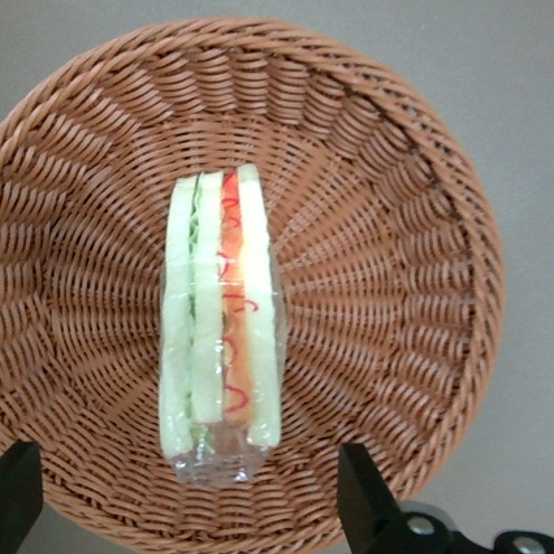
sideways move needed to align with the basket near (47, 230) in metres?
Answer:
left by 0.095
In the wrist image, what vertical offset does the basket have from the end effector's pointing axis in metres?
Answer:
up by 0.063
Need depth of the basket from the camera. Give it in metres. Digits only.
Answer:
0.297
